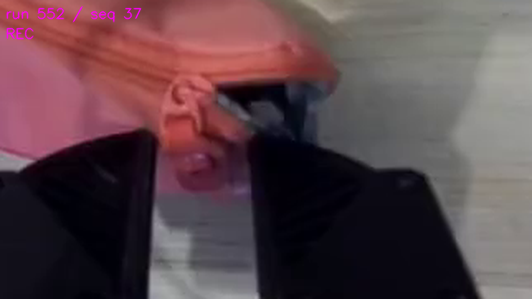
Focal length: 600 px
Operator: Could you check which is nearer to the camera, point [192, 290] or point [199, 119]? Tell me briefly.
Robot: Point [199, 119].
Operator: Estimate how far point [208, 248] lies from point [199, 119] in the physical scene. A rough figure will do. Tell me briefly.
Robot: The distance is about 9 cm.
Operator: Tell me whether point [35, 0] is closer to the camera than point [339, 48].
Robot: yes
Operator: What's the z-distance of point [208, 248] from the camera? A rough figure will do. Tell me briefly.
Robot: Somewhere near 27 cm.
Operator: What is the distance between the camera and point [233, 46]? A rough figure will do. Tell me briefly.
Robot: Maybe 19 cm.
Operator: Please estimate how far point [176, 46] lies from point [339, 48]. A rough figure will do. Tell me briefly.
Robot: 8 cm or so.
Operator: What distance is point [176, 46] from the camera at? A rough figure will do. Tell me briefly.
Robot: Point [176, 46] sits about 19 cm away.
